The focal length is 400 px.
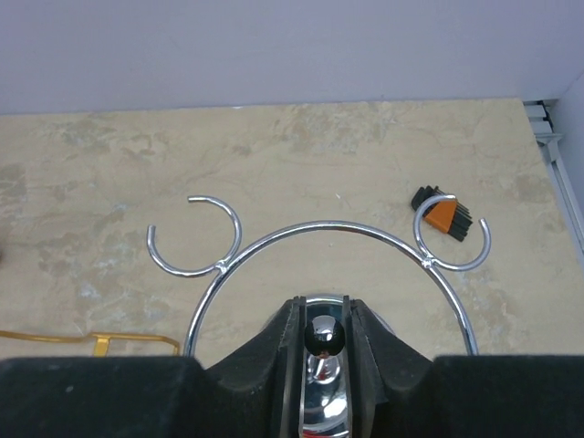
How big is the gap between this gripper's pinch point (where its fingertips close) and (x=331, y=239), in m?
0.321

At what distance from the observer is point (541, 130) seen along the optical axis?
1.779ft

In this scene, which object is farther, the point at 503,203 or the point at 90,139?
the point at 90,139

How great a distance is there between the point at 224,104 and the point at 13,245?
0.294 m

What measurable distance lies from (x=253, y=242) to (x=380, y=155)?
0.200 meters

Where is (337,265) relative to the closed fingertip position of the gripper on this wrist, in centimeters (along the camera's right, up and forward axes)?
(4.0, -2.6, 30.6)

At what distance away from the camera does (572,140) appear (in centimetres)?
52.9

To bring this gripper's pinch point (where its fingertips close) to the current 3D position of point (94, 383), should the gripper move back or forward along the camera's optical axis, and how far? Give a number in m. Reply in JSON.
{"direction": "back", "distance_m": 0.114}

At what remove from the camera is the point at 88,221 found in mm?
479

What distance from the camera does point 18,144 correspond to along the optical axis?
521 mm

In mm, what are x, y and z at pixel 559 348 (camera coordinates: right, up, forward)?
(300, -145, 412)

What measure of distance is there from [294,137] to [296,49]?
0.108 meters

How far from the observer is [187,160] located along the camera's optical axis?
20.10 inches

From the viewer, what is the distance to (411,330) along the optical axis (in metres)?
0.423

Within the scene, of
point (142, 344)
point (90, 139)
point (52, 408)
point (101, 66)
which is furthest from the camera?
point (90, 139)

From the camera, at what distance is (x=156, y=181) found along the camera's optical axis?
1.637 feet

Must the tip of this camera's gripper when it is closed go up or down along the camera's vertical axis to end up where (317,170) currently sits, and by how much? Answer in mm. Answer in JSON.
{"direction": "up", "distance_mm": 90}

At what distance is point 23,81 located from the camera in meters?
0.494

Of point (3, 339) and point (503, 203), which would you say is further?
point (503, 203)

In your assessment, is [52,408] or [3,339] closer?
[52,408]

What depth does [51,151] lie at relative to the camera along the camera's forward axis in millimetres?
517

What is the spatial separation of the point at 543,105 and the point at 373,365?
0.645 meters

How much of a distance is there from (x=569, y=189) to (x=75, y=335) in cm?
63.6

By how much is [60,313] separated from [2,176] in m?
0.192

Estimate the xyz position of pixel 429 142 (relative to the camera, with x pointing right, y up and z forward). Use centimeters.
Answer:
(18.5, 10.3, 51.9)

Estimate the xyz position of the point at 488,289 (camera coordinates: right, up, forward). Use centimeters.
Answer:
(22.9, -8.2, 43.9)

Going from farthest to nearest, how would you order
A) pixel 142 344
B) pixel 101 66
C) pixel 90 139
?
pixel 90 139 > pixel 101 66 > pixel 142 344
